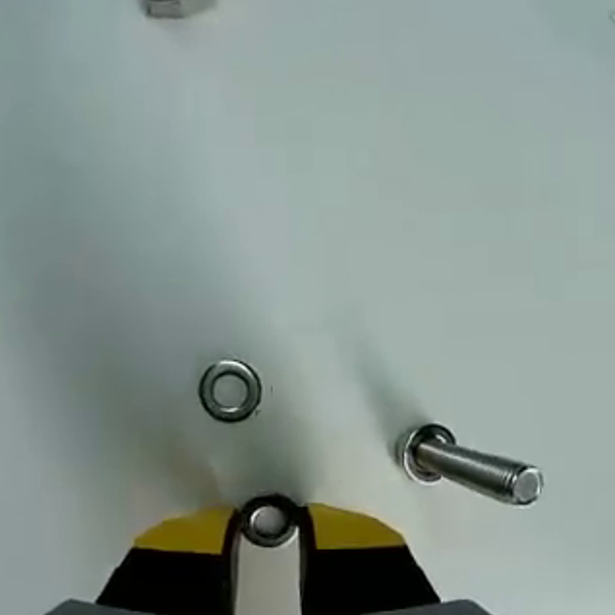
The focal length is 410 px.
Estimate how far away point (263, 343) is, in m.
0.134
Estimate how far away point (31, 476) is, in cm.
12.7
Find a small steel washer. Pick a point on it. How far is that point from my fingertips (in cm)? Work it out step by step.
Where the fingertips would meet: pixel (285, 496), depth ≈ 12.8 cm
Small steel washer: pixel (227, 370), depth ≈ 13.3 cm
Ahead = object depth - fingertip depth = 13.3 - 12.8 = 0.5 cm
Right of the fingertips ≈ -1.9 cm
Down from the fingertips ≈ -4.2 cm
Distance = √(ahead² + right² + down²) = √(0.5² + (-1.9)² + (-4.2)²) = 4.6 cm
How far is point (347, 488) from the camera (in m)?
0.128
